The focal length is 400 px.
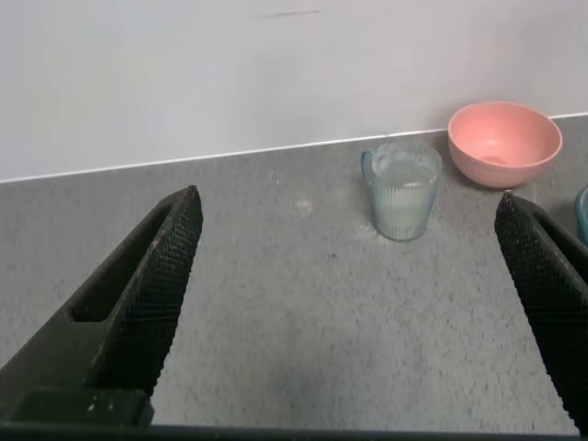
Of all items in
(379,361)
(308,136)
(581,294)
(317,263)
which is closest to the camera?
(581,294)

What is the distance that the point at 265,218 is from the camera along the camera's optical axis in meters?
0.58

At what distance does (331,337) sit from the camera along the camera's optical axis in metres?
0.44

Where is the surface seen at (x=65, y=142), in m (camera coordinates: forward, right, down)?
(0.671, -0.378, -0.129)

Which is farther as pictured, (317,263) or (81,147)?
(81,147)

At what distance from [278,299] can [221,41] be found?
364mm

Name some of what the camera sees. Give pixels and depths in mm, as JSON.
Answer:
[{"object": "desk", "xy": [298, 282], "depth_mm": 499}, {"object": "bowl", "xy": [504, 142], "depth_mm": 571}, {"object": "cup", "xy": [402, 190], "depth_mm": 446}]

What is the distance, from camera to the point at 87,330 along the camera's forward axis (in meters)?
0.07

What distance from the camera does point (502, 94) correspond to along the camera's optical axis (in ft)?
2.01

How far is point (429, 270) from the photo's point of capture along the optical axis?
48.4cm

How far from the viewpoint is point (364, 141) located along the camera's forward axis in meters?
0.67

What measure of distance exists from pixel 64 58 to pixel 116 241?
10.63 inches

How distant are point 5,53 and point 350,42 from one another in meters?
0.48

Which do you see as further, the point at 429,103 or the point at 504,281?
the point at 429,103

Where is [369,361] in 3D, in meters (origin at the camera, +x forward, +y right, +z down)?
(0.419, 0.081, 0.151)

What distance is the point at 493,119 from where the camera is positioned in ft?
1.87

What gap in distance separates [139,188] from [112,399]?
64.6cm

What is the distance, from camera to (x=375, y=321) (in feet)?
1.47
